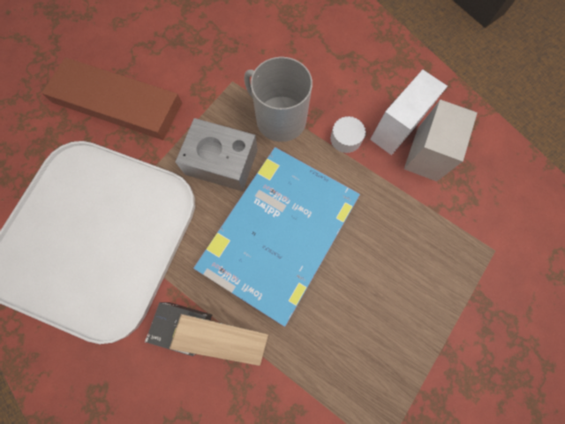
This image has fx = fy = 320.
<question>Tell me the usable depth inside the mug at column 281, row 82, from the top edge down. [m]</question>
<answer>around 0.098 m</answer>
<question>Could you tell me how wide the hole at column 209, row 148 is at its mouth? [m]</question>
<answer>around 0.042 m</answer>
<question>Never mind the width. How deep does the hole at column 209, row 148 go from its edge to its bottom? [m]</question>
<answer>around 0.016 m</answer>
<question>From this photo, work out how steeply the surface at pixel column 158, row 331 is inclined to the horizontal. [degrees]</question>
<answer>around 0 degrees</answer>
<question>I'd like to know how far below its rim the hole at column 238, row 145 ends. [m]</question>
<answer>around 0.021 m</answer>
